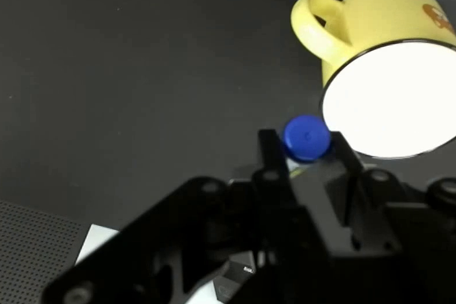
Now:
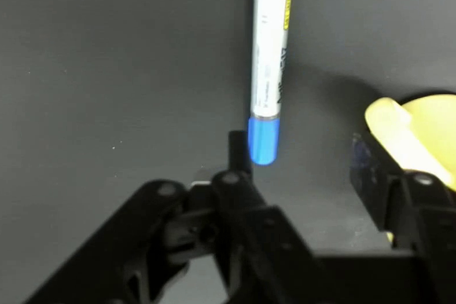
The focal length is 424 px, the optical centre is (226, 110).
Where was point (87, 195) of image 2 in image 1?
[94, 52]
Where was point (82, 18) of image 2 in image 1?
out of view
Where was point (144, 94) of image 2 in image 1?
out of view
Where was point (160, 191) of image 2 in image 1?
on the gripper
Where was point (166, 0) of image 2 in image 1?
out of view
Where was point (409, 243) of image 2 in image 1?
on the gripper
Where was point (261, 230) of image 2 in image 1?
on the gripper
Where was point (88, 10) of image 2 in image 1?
out of view
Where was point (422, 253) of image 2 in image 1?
on the gripper
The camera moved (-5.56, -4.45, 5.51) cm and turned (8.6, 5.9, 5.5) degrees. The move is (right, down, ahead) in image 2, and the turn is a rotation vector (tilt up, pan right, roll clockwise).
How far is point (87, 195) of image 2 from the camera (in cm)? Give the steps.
Match in image 1: (94, 52)
Lens distortion: small
With the camera's turn undone = (94, 52) rotated by (-8.6, -5.9, -5.5) degrees = (43, 130)
Shift in y = 130 − 195 = -65 px
Pixels from centre = 130 − 110 = 20 px
Depth = (focal length × move down − pixels from centre × move ahead) ÷ shift = (424 × (-4.45) − 20 × 5.51) ÷ (-65) = (-1886.8 − 110.2) ÷ (-65) = -1997 ÷ (-65) = 30.7 cm
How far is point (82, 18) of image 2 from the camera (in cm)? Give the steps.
Match in image 1: out of view, so can't triangulate
Estimated depth ≈ 23.6 cm
